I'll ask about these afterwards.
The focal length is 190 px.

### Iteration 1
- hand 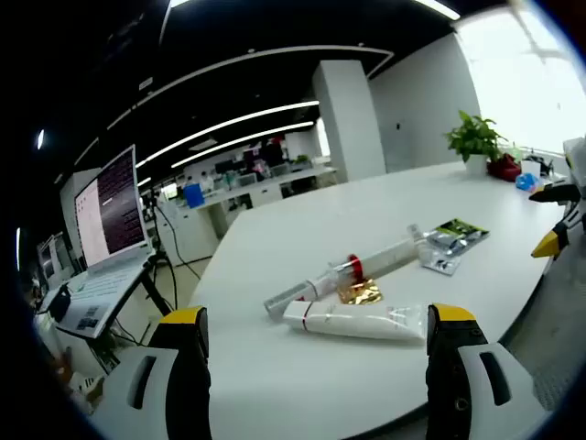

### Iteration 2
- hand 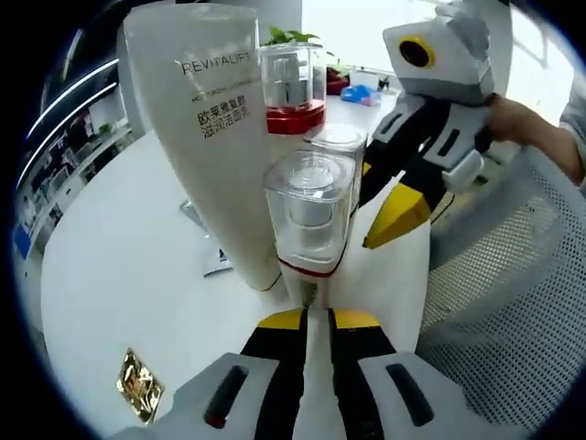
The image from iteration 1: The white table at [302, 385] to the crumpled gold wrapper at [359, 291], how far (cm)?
17.4
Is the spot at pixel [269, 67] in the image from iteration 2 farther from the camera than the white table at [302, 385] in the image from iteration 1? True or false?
false
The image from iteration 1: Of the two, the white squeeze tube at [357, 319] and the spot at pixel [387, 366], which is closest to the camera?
spot at pixel [387, 366]
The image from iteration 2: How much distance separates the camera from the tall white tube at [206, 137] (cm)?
4.9
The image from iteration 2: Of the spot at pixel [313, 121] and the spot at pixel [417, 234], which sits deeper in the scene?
spot at pixel [417, 234]
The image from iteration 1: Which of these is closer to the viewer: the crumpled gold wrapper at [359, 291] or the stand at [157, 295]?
crumpled gold wrapper
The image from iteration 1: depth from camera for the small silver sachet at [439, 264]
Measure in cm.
28.9
